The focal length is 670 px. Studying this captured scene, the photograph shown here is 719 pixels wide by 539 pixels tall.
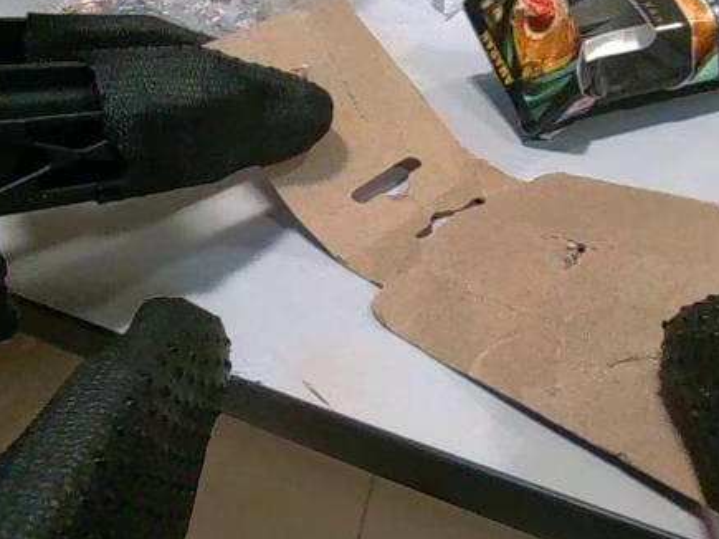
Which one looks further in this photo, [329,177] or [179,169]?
[329,177]

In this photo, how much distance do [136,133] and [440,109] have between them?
0.339ft

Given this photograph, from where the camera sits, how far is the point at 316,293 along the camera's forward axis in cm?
14.3

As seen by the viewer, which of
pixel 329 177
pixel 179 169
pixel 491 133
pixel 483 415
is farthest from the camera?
pixel 491 133

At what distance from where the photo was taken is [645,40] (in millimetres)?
162

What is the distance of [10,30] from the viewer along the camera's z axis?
0.458ft

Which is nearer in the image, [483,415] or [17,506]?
[17,506]

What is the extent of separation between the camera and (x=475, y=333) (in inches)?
4.89

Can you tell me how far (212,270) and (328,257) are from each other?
0.089 ft

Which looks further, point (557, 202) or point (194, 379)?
point (557, 202)

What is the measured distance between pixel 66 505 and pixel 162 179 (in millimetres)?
85

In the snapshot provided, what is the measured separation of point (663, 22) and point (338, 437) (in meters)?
0.13

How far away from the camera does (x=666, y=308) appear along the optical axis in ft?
0.39

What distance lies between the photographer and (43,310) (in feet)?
0.51

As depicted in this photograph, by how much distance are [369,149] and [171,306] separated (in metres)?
0.09

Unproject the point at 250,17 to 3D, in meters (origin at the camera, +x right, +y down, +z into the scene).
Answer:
(-0.039, -0.090, 0.240)

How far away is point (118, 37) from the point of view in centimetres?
14.9

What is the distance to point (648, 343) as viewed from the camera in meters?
0.11

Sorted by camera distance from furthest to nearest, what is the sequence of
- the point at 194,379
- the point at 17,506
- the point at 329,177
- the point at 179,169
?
the point at 329,177 > the point at 179,169 > the point at 194,379 > the point at 17,506

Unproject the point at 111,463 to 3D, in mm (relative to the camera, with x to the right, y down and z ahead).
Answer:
(-24, 18, 64)

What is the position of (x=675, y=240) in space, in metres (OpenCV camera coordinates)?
(0.064, -0.006, 0.130)

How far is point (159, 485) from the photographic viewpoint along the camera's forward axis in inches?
2.89

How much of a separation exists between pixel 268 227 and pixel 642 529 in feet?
0.35
